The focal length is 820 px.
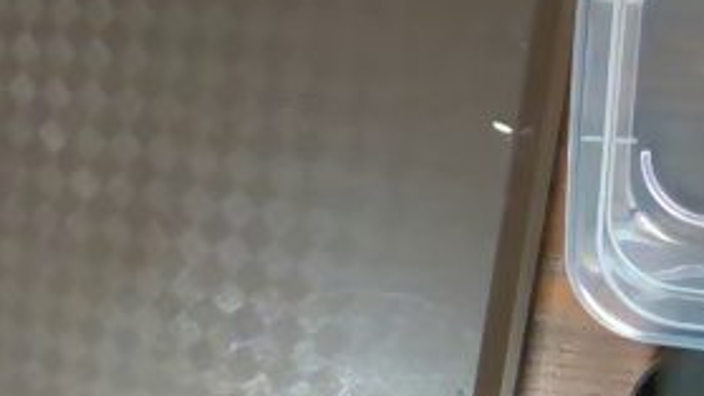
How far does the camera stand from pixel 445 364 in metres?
0.298

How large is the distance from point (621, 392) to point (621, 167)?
7.6cm

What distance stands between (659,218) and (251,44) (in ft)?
0.518

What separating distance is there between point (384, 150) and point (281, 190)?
43 millimetres

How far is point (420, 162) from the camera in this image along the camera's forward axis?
0.969 ft

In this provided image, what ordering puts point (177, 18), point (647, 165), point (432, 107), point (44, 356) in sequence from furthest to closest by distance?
point (44, 356), point (177, 18), point (432, 107), point (647, 165)

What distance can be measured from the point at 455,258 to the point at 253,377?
94 mm

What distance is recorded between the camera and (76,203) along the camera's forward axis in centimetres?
34.0

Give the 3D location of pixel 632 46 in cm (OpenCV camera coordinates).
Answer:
(8.9, -4.8, 26.8)

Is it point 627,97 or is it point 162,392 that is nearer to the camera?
point 627,97

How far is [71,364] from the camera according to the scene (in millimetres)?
347

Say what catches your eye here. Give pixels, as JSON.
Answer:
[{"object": "clear tub", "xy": [697, 99]}]

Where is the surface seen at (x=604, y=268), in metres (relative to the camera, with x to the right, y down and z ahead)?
(0.083, 0.024, 0.275)

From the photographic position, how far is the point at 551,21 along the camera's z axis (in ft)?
0.914

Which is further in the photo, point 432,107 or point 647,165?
point 432,107

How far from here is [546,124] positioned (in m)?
0.282

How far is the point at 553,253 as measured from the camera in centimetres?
28.5

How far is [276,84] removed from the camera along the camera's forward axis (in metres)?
0.309
